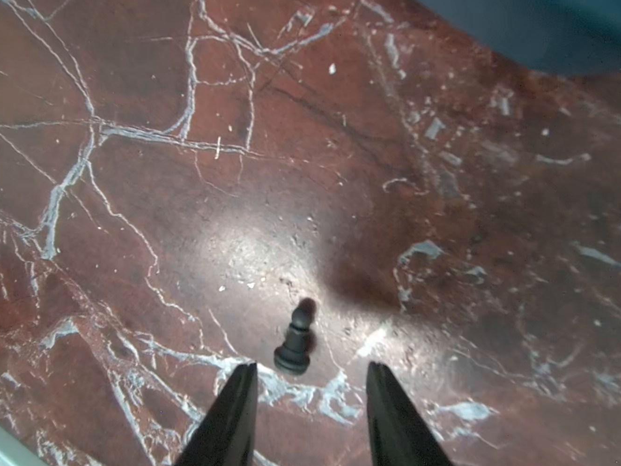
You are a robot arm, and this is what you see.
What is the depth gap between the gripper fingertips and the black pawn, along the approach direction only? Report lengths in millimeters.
Looks like 28 mm.
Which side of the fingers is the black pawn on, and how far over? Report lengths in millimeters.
Something like 8 mm to the left.
